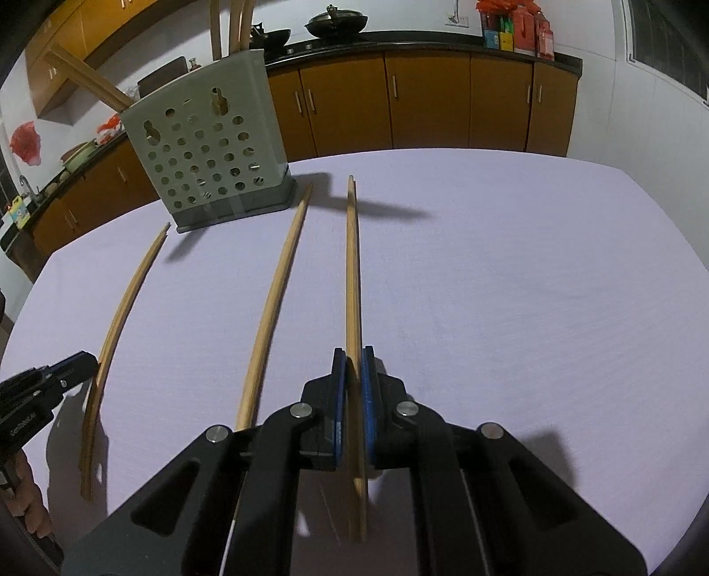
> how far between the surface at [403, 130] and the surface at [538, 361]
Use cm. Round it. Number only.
133
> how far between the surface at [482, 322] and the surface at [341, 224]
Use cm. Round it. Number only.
13
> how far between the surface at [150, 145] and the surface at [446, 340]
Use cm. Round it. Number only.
27
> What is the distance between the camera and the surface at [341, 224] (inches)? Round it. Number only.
8
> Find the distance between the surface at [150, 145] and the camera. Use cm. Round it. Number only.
16
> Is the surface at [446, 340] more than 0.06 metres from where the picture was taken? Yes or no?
yes
